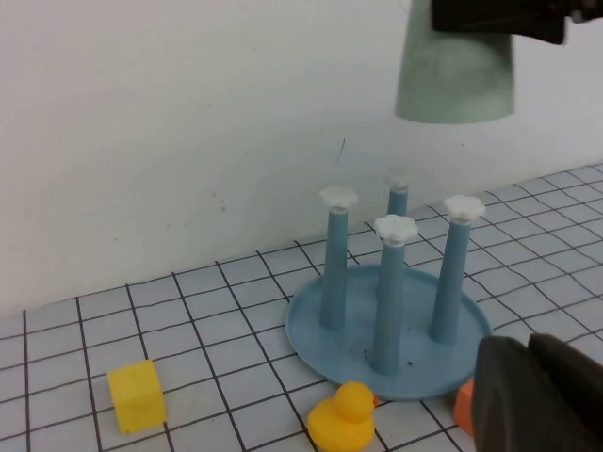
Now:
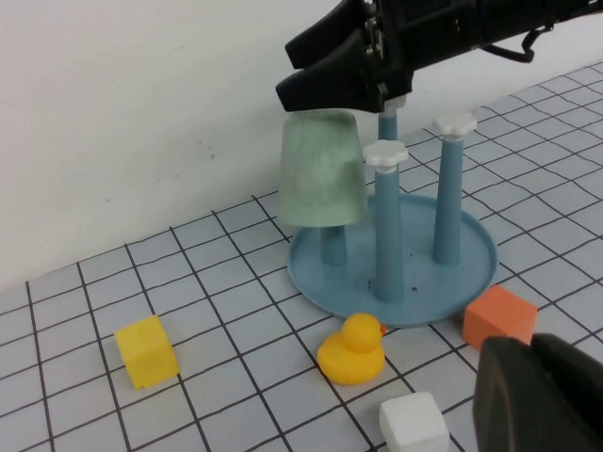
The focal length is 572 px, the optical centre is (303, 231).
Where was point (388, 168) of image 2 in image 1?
[397, 242]
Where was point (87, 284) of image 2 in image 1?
[83, 320]
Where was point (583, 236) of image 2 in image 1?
[577, 330]
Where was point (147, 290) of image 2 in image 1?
[143, 333]
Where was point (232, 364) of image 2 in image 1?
[220, 419]
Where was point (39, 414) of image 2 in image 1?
[20, 447]
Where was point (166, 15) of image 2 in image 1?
[200, 73]
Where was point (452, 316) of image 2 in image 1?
[445, 395]
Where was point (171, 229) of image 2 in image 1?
[173, 274]
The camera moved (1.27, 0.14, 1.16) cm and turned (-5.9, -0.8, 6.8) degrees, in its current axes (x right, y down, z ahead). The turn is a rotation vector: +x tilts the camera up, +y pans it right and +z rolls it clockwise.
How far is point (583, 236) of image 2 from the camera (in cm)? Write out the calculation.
Match in image 1: (577, 330)
Lens distortion: small
With the camera's turn undone = (577, 330) rotated by (5.9, 0.8, -6.8) degrees = (591, 237)
Disparity in x = 591 - 583 = 8 px, too small to triangulate
Depth ≈ 55.0 cm
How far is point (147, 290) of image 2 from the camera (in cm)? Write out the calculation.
Match in image 1: (143, 333)
Lens distortion: small
With the camera's turn undone = (143, 333) rotated by (5.9, 0.8, -6.8) degrees = (163, 290)
Disparity in x = 163 - 147 = 16 px
Pixels from centre = 163 - 303 = -140 px
Depth = (focal length · move right - pixels from centre · move ahead) / disparity = (572 · 1.27 - (-140) · 1.16) / 16 = (726.44 - (-162.4)) / 16 = 888.84 / 16 = 55.6 cm
